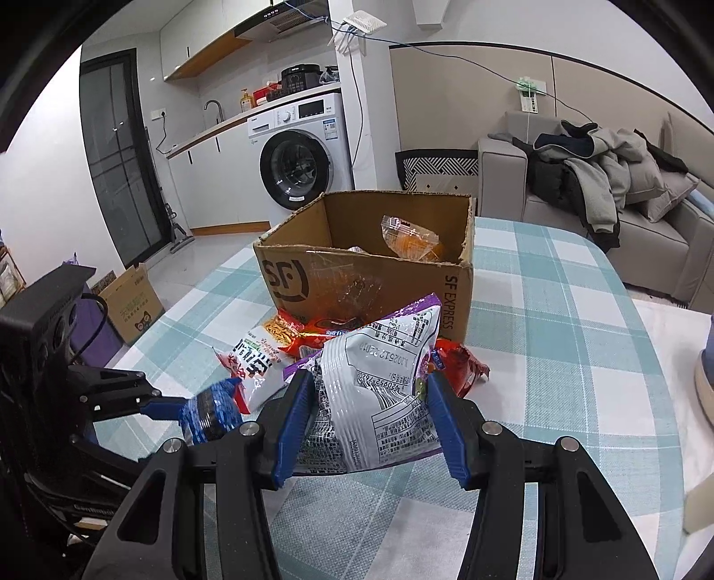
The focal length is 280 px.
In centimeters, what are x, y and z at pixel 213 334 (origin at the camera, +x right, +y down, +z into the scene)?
(-22.7, 3.7, 35.0)

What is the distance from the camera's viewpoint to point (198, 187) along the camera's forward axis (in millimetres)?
2166

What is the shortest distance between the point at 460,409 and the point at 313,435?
0.194ft

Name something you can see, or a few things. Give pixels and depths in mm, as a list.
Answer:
- grey sofa (504, 179): 1039 mm
- white washing machine (298, 154): 1606 mm
- beige wall (446, 98): 1679 mm
- kitchen counter (232, 123): 1602 mm

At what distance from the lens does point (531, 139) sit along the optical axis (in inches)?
56.81

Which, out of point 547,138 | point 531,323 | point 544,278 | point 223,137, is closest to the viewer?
point 531,323

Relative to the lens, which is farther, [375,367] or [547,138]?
[547,138]

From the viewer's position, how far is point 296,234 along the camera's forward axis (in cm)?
34.4

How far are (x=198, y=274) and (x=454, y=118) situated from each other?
7.824 ft

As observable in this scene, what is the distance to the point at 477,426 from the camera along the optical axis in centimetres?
7.6

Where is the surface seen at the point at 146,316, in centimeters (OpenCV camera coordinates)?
(-136.3, 4.3, 126.1)

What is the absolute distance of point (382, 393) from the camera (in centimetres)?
10.7

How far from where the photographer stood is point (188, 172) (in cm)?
209.1

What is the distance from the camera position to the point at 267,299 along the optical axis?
40.4cm

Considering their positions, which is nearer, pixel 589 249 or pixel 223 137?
pixel 589 249

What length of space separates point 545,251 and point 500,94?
203.5 cm

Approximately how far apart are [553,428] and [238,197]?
2526 millimetres

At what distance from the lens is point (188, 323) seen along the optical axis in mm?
380
